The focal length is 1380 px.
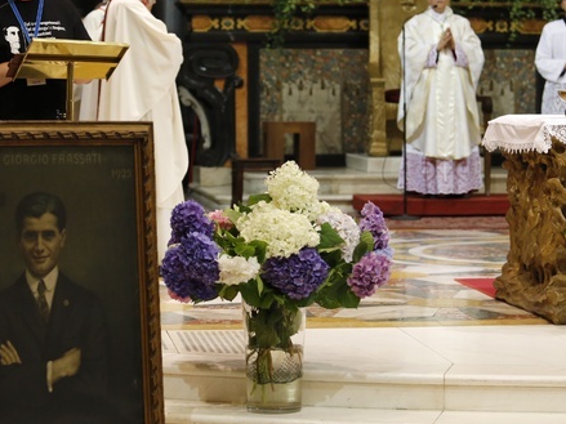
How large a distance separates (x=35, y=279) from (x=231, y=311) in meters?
3.09

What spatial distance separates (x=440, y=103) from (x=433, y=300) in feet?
17.4

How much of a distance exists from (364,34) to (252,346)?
925 centimetres

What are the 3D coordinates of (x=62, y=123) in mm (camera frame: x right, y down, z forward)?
(-637, -257, 3980)

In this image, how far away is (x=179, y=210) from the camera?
4.75m

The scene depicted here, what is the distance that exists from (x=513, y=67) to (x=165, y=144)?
7367mm

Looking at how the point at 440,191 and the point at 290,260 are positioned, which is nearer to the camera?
the point at 290,260

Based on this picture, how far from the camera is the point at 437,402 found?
17.1ft

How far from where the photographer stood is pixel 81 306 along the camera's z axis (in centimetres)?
401

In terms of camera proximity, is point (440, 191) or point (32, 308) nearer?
point (32, 308)

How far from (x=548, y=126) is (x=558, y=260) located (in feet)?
2.08

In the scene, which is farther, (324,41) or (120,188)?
(324,41)

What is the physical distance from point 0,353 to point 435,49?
885 centimetres

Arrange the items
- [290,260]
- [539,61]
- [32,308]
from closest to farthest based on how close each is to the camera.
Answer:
[32,308] < [290,260] < [539,61]

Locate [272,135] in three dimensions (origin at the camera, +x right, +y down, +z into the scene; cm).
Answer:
(-10, -72, 1303)

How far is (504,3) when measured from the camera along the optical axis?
44.8 feet

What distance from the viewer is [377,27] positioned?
532 inches

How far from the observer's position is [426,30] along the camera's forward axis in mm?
12433

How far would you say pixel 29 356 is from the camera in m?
3.93

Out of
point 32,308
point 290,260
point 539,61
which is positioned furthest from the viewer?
point 539,61

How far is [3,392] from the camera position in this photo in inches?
153

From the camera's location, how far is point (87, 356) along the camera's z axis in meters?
4.00

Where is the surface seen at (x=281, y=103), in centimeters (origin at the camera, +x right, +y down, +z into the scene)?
(-1, -110, 1408)
